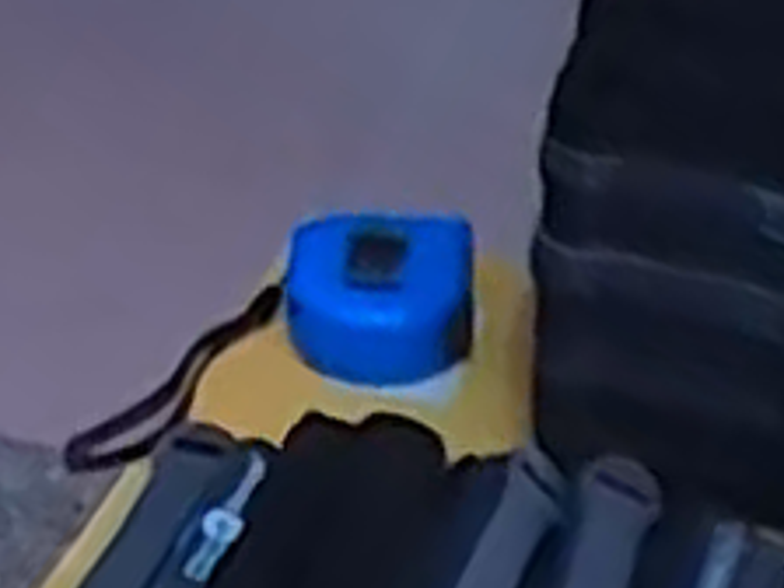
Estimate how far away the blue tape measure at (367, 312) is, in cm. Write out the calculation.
Opposite edges: (282, 302), (473, 302)
Physical size ≈ 7.0 cm
Size in pixels = 473 - 282 = 191 px
Focal length ≈ 2010 px
Depth = focal length · physical size / size in pixels = 2010 · 7.0 / 191 = 73.7 cm
